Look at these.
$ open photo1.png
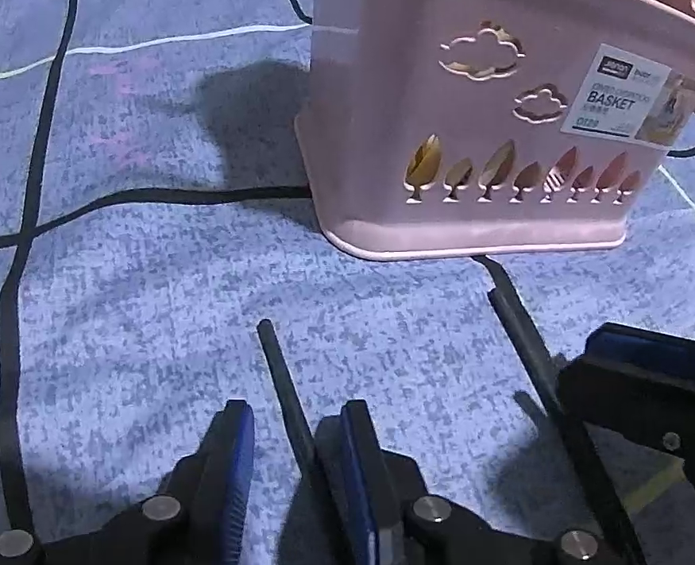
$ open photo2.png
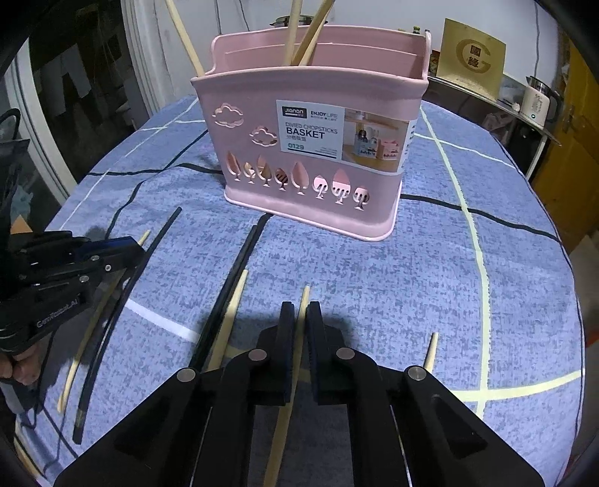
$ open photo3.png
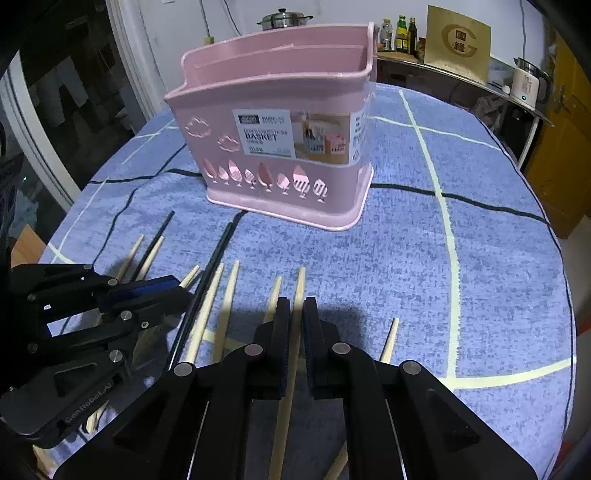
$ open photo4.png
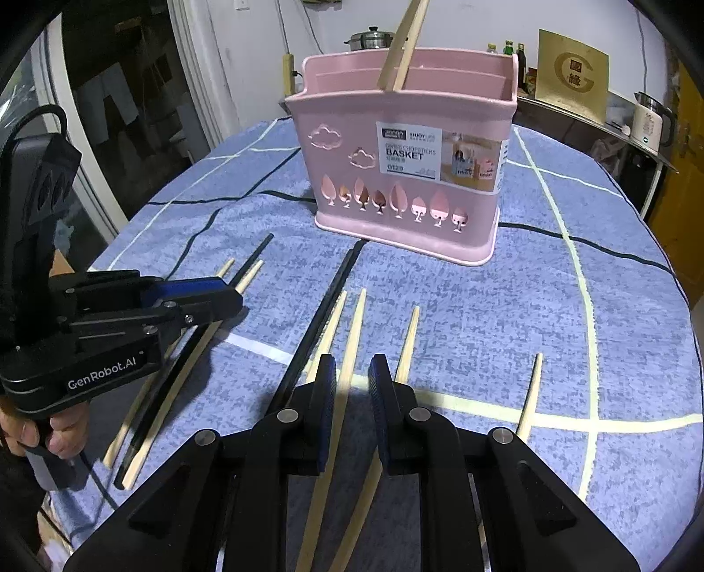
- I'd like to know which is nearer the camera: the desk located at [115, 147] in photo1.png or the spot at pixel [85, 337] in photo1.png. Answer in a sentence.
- The spot at pixel [85, 337] in photo1.png is in front.
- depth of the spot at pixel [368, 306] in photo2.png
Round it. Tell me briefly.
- 13 cm, roughly.
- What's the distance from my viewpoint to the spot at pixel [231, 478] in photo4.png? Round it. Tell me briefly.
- Around 6 cm.
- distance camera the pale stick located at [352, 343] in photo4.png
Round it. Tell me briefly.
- 14 cm or so.
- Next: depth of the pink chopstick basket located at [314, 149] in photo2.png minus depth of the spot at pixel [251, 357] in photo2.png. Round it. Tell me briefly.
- 5 cm, approximately.
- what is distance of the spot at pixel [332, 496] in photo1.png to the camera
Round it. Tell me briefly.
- Estimated at 12 cm.
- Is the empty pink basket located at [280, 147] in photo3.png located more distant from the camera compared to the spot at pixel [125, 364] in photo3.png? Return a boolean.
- true
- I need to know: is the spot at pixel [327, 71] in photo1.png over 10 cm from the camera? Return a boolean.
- true
